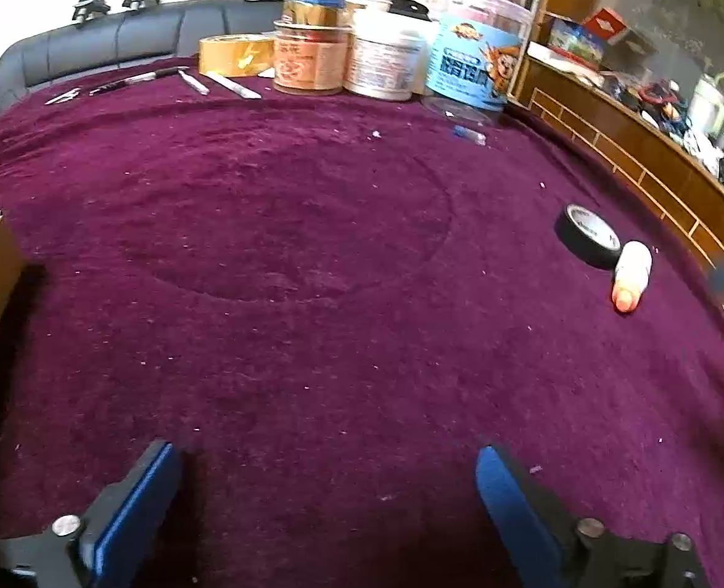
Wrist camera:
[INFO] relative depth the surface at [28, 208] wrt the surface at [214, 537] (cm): 9
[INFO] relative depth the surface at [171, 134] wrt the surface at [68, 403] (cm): 16
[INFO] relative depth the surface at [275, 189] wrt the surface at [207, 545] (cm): 13
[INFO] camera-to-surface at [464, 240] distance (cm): 21
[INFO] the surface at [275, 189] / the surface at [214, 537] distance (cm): 18
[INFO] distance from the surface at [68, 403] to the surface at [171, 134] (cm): 23
